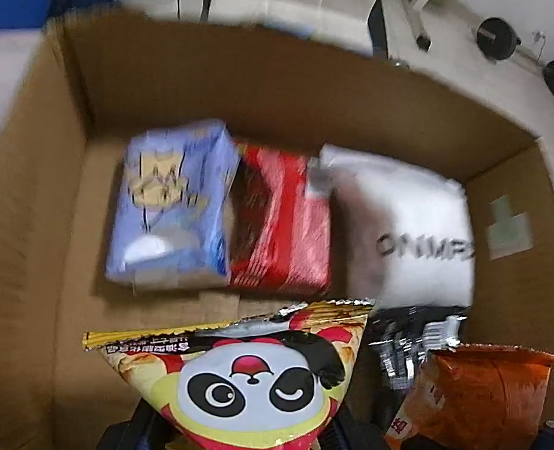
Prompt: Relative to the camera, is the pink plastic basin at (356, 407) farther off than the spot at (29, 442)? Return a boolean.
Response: This photo doesn't show any pink plastic basin.

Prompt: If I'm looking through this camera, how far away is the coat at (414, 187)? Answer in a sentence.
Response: This photo doesn't show any coat.

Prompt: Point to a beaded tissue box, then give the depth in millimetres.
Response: I don't see the beaded tissue box anywhere in the frame.

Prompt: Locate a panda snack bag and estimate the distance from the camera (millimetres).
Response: (256, 397), 72 mm

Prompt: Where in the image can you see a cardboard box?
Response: (28, 175)

